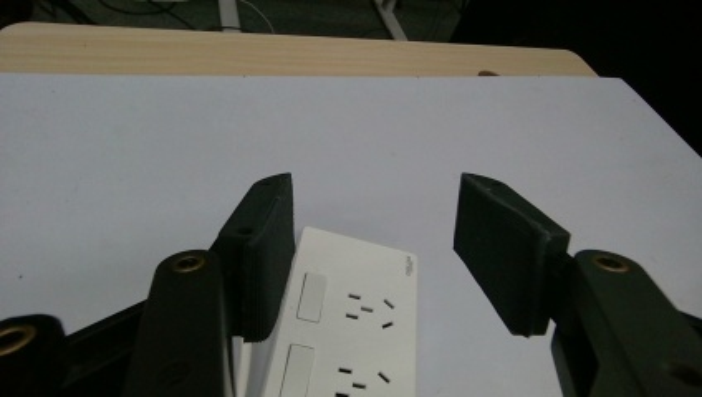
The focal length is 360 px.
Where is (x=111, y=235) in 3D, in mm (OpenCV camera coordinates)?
(-154, 24, 229)

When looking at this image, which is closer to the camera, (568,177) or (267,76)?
(267,76)

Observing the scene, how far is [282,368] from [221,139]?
7.32 inches

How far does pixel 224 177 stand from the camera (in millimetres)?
275

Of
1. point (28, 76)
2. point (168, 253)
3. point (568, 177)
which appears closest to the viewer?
point (168, 253)

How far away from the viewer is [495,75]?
1.667 ft

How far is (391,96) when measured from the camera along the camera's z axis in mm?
387

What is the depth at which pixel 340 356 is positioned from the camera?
20.5 cm

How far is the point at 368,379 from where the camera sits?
202 millimetres

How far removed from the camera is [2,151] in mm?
239

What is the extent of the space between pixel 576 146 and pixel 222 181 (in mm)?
412

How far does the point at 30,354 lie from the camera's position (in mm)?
54

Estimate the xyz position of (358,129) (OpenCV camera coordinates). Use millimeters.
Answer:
(7, -66, 345)

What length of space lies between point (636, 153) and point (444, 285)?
0.380 metres

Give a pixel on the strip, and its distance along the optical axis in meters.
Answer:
(351, 330), 0.215 meters

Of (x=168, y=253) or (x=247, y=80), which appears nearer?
(x=168, y=253)

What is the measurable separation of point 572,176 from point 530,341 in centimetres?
21.7

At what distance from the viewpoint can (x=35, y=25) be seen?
1.070ft
